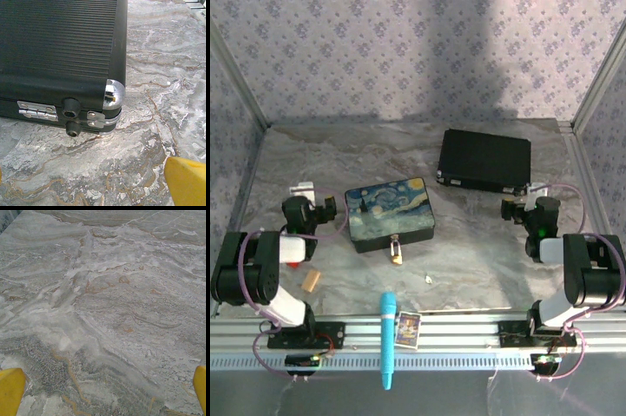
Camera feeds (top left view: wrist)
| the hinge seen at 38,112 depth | 13.7 cm |
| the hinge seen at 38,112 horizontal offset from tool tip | 3.6 cm to the left |
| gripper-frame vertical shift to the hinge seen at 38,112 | 0.7 cm up |
